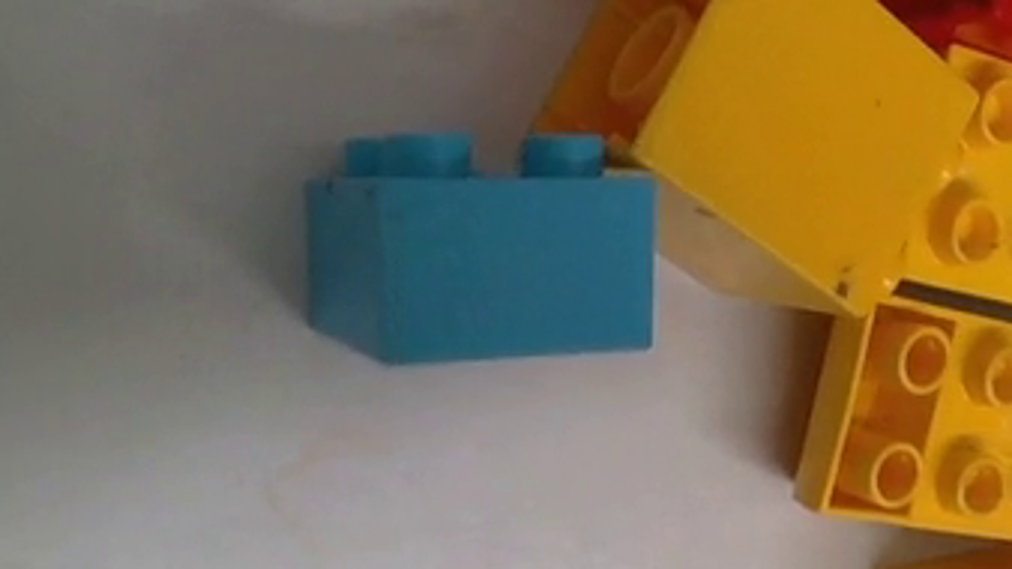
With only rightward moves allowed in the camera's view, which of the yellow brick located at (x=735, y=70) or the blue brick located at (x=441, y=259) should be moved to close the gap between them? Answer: The blue brick.
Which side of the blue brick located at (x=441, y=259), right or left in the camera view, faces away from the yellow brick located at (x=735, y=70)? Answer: Left.
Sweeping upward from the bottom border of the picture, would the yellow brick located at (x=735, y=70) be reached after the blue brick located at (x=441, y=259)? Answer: Yes.
